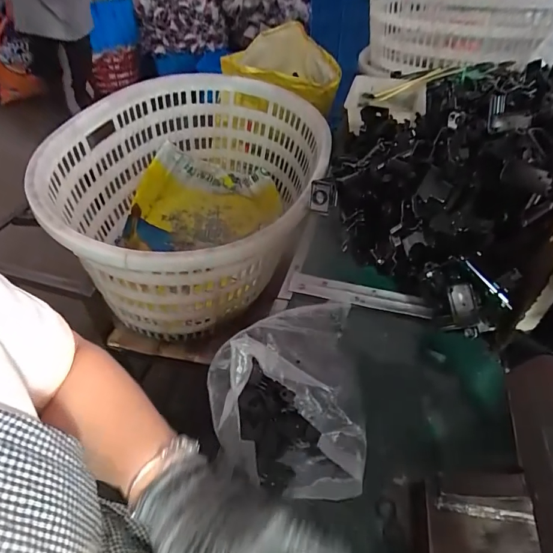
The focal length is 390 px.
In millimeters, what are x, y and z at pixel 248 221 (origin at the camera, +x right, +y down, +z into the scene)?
(-80, -155, 1105)

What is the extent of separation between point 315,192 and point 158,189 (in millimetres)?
564

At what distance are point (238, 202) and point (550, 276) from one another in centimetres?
87.2

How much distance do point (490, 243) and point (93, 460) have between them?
450 millimetres

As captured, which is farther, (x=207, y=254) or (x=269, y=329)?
(x=207, y=254)

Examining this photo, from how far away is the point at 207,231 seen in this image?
3.451ft

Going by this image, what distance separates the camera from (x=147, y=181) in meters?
1.01

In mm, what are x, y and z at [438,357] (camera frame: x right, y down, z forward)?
(211, 105, 513)

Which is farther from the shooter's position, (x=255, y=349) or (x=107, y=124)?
(x=107, y=124)

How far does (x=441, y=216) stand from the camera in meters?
0.47

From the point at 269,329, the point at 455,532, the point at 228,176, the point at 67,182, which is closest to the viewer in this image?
the point at 455,532

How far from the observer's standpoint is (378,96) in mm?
930

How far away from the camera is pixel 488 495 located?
317 millimetres

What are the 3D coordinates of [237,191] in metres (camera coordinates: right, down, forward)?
(-0.113, -0.250, 1.154)

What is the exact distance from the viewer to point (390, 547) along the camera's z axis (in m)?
0.34

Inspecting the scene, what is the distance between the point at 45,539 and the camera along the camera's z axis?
208mm

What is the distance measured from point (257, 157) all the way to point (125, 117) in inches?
14.09

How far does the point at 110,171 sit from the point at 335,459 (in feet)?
2.59

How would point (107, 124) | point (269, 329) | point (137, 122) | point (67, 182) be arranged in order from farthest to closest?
point (137, 122) > point (107, 124) > point (67, 182) > point (269, 329)

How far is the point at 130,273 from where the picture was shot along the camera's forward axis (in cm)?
60.7

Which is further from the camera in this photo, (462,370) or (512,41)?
(512,41)

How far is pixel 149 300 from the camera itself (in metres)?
0.67

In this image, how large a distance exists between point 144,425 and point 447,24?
121.6cm
